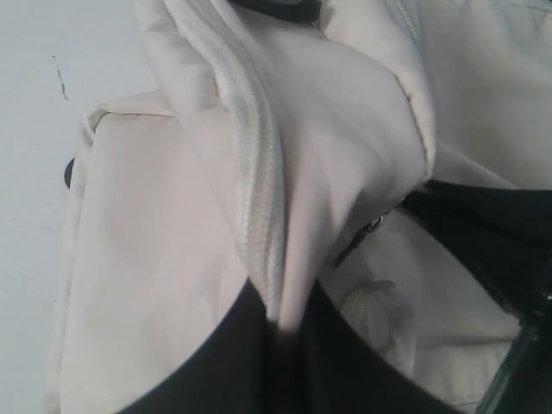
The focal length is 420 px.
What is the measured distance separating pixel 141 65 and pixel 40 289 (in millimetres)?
211

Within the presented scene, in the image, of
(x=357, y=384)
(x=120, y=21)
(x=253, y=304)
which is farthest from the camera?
(x=120, y=21)

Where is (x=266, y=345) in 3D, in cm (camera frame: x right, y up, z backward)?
(-0.2, -3.0, -8.1)

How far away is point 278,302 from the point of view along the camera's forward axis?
0.320ft

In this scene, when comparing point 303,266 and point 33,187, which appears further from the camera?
point 33,187

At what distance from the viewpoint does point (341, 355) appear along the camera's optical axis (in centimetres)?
7.5

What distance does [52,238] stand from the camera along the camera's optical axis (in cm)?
29.8

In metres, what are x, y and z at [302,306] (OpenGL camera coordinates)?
(0.006, -0.026, -0.092)

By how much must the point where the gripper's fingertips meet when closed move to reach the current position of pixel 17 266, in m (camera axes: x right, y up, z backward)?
(-0.171, -0.020, -0.163)

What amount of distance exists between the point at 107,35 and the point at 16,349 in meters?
0.269

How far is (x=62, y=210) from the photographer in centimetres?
30.8

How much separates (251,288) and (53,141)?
285mm

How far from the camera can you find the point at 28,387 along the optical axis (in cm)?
25.6

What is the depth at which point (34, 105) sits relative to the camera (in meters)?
0.336

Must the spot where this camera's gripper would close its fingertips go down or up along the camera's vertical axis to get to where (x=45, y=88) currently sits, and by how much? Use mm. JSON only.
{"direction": "up", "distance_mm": 112}

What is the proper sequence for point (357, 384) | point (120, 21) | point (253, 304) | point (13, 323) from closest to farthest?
point (357, 384)
point (253, 304)
point (13, 323)
point (120, 21)

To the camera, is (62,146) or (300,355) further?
(62,146)

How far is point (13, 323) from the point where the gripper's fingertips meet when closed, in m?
0.229

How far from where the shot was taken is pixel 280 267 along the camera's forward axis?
96 millimetres

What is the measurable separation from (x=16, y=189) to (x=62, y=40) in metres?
0.144

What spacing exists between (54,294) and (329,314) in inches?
9.88

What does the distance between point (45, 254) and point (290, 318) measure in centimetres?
25.9

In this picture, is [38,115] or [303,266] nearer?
[303,266]

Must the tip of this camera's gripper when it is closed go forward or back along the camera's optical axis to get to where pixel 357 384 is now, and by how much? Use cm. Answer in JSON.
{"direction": "back", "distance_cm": 5.3}

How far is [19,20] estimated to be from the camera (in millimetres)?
363

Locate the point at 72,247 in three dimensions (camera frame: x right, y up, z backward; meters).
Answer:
(-0.134, -0.040, -0.285)

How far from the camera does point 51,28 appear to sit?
1.217 feet
